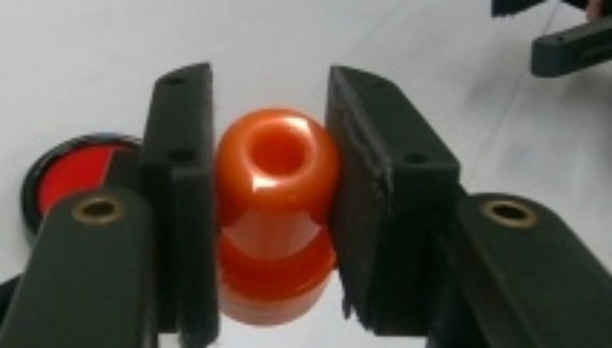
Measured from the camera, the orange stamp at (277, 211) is 9.8 centimetres away.
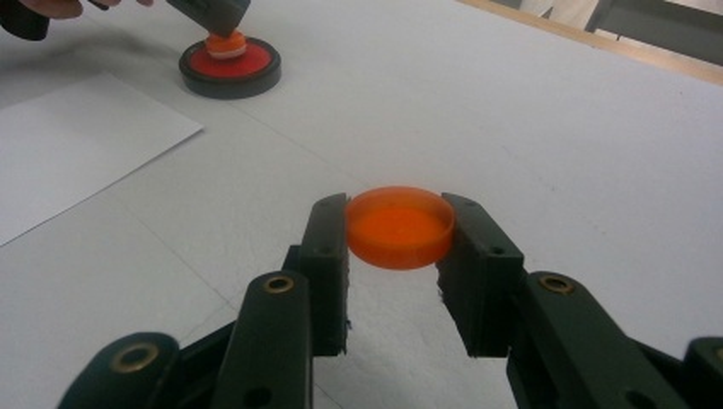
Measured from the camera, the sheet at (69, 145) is 20.5 centimetres away.
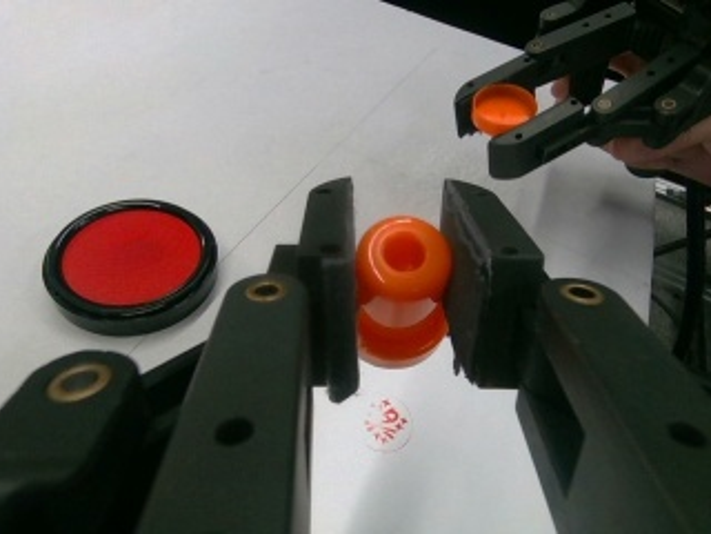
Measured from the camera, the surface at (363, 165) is 29.4 centimetres away.
